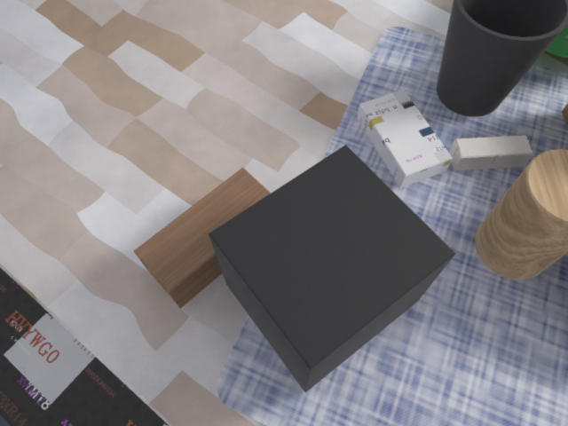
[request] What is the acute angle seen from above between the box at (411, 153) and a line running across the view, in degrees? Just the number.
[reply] 68
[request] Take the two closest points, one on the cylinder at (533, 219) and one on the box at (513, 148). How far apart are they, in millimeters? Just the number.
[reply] 39
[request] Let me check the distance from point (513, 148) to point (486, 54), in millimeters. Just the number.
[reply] 72
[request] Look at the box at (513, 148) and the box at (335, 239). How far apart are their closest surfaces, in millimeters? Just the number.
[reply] 92
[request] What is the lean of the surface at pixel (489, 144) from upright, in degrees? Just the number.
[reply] 90
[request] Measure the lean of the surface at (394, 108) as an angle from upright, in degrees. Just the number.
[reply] 90
